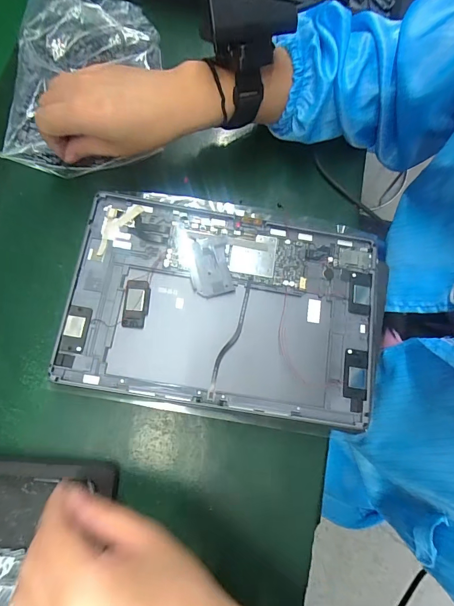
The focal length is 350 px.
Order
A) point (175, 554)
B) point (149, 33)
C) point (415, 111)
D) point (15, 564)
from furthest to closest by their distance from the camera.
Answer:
point (149, 33)
point (415, 111)
point (15, 564)
point (175, 554)

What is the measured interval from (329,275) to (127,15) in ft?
1.130

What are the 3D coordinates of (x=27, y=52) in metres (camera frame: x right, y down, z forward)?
(-0.202, -0.254, 0.362)

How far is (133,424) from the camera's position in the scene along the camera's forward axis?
0.294 meters

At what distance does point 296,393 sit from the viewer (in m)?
0.290

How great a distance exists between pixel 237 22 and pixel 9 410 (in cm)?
35.0

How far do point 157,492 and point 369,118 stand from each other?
1.252 ft

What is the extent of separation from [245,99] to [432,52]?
0.148 meters

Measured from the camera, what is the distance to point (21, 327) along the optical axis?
30.6 centimetres

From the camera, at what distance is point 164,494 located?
285mm

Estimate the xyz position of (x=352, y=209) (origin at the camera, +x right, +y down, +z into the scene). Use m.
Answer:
(0.127, -0.094, 0.362)

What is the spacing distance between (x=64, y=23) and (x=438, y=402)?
0.477 metres

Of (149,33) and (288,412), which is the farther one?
(149,33)

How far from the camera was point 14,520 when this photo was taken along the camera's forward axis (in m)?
0.258

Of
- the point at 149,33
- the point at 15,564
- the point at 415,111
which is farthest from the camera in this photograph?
the point at 149,33

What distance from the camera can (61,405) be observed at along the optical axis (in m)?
0.294

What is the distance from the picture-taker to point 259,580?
0.268 m

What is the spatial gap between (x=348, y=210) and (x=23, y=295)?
0.319 m

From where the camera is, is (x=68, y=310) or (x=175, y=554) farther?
(x=68, y=310)

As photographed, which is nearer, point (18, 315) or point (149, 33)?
point (18, 315)

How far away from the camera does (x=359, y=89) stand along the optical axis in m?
0.320

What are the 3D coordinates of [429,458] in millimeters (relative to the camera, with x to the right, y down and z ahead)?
(130, 99, 227)

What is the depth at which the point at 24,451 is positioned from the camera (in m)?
0.282
